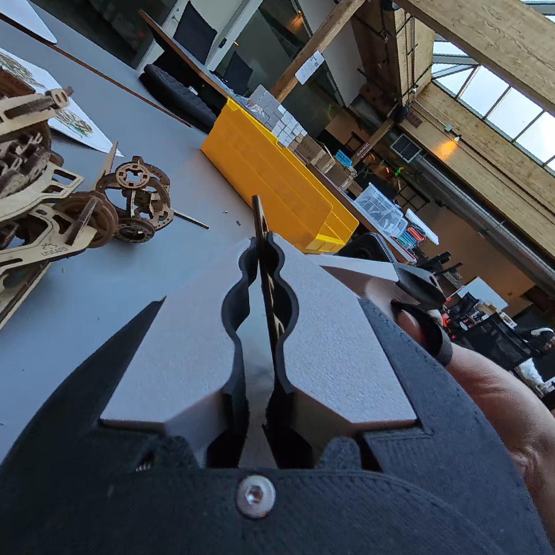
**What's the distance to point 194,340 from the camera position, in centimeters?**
8.2

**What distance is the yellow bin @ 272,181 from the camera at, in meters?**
0.537

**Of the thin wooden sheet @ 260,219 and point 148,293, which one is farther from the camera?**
point 148,293

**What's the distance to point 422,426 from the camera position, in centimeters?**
6.6

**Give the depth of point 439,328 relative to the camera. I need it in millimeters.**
222

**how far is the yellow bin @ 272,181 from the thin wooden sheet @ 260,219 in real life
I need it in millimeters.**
420

